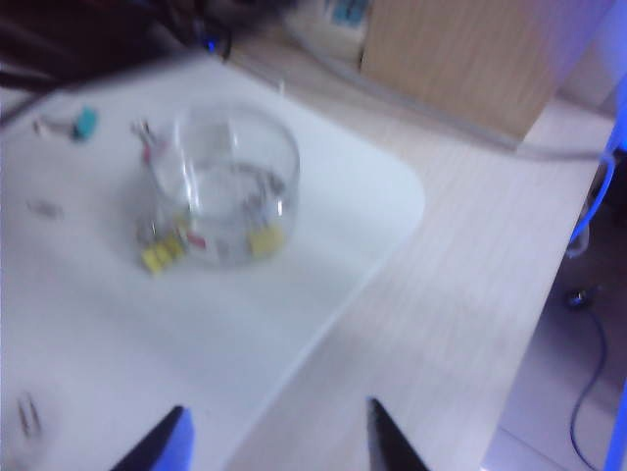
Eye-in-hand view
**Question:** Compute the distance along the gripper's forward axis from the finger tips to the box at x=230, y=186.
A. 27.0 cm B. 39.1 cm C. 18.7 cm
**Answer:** A. 27.0 cm

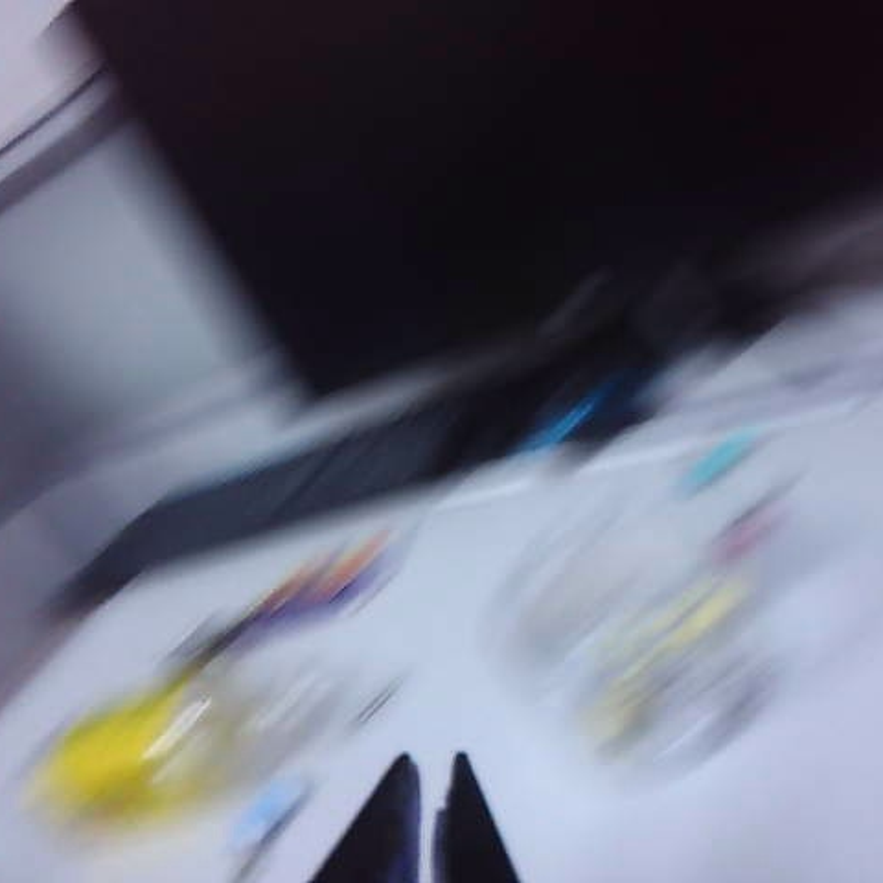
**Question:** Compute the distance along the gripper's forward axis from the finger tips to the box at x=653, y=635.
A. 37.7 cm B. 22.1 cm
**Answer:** B. 22.1 cm

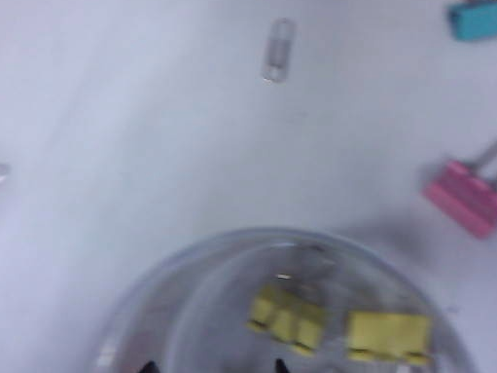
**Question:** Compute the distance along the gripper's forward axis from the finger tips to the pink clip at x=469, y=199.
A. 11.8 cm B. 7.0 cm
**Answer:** B. 7.0 cm

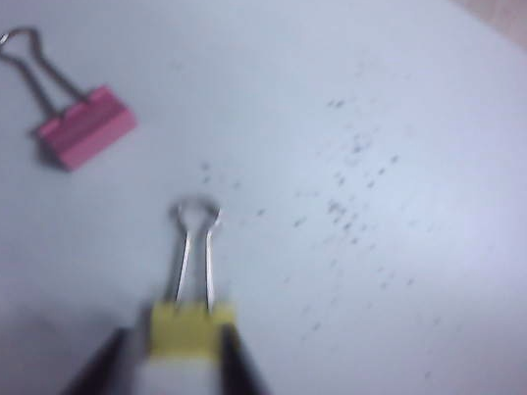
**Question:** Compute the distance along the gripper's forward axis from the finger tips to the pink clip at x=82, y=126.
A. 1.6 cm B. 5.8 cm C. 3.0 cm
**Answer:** B. 5.8 cm

